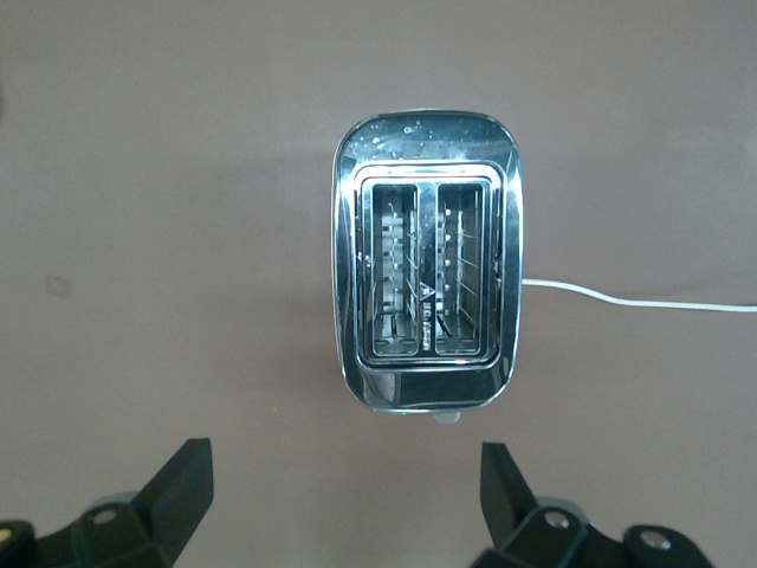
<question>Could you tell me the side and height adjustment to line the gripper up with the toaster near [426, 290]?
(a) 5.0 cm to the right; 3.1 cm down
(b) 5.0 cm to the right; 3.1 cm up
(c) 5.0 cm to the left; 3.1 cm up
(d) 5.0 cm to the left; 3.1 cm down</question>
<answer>(b) 5.0 cm to the right; 3.1 cm up</answer>
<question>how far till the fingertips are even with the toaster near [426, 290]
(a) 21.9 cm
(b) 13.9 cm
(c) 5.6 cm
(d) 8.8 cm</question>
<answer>(a) 21.9 cm</answer>
